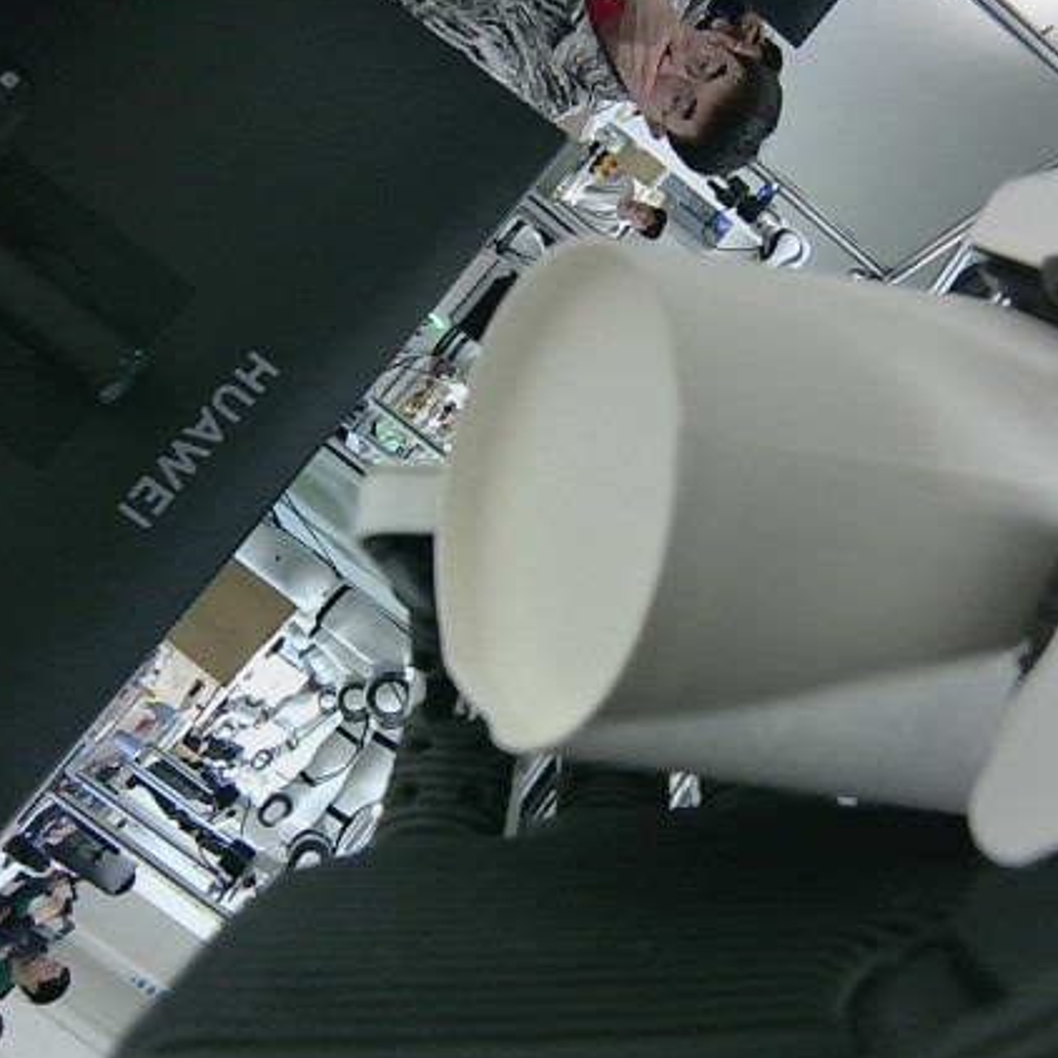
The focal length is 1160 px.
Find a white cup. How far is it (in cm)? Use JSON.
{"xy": [758, 510], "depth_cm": 10.4}
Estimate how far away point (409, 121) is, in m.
0.654
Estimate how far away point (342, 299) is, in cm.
62.8
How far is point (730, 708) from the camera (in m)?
0.112
